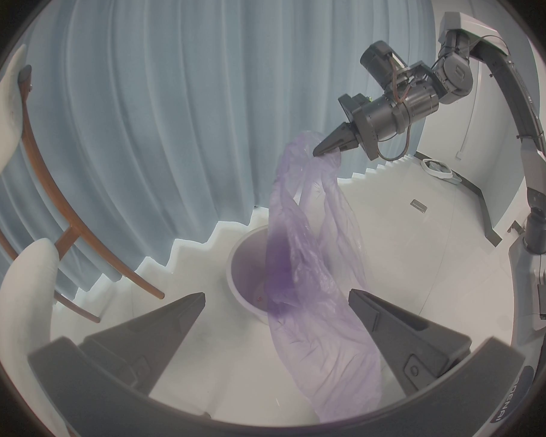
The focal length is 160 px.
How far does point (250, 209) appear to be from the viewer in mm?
678

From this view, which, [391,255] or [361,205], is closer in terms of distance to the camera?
[391,255]

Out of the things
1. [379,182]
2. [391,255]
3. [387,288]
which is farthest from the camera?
[379,182]

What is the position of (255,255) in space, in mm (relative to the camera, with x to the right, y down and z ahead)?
(-45, 96, 402)

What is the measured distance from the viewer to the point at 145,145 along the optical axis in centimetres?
33.1

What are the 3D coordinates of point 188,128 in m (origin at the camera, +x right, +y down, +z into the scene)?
(-0.260, -0.277, 0.404)

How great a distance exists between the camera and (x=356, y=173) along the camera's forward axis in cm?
104.9

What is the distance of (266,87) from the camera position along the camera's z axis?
1.333 ft

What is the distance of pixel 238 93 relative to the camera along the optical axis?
1.334 feet

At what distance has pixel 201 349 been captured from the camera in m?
0.35

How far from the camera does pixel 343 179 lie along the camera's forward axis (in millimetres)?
1008

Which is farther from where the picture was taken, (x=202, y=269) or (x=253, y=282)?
(x=202, y=269)

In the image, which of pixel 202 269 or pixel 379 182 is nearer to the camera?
pixel 202 269

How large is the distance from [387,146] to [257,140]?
1183mm

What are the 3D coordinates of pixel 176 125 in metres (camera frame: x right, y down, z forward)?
(-0.271, -0.261, 0.353)

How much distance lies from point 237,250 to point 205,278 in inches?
11.29

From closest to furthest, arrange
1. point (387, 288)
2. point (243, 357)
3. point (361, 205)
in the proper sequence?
point (243, 357)
point (387, 288)
point (361, 205)

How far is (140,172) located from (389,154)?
168.3 cm

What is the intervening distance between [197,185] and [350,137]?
0.48 metres

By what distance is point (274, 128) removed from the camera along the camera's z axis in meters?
0.49

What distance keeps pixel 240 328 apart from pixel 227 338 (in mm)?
49

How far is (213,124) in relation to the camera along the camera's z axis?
0.40 meters

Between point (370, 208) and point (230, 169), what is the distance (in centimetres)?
76.3
